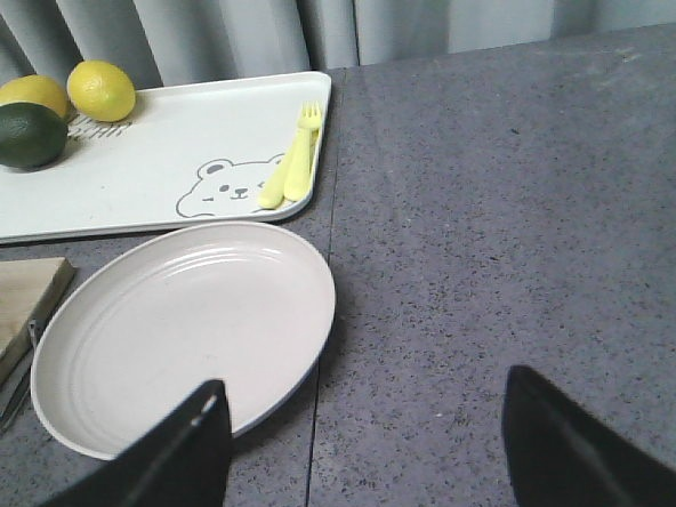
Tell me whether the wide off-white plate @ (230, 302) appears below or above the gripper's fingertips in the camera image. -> Above
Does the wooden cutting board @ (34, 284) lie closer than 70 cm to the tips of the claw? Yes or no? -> Yes
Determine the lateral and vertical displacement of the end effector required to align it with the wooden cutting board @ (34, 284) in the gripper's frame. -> 25.8 cm left / 10.0 cm down
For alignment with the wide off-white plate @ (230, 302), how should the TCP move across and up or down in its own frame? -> 10.1 cm left / 10.1 cm down
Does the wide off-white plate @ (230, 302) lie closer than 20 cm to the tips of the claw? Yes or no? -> No
